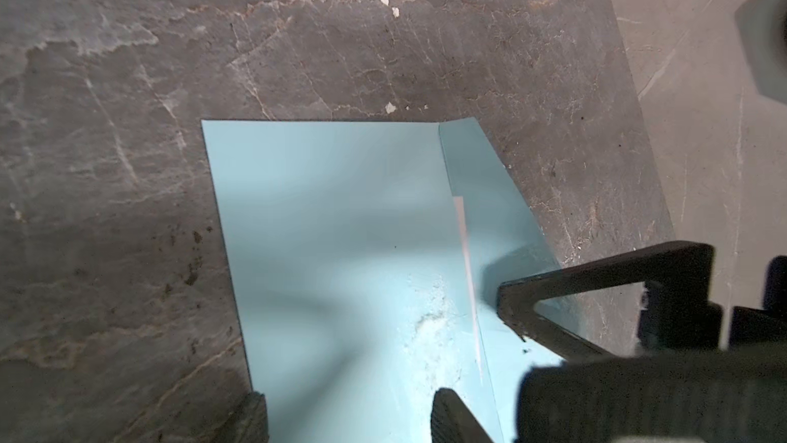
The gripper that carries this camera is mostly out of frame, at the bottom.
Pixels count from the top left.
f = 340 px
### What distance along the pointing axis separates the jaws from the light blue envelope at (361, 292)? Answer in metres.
0.04 metres forward.

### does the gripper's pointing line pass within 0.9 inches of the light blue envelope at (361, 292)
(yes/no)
yes

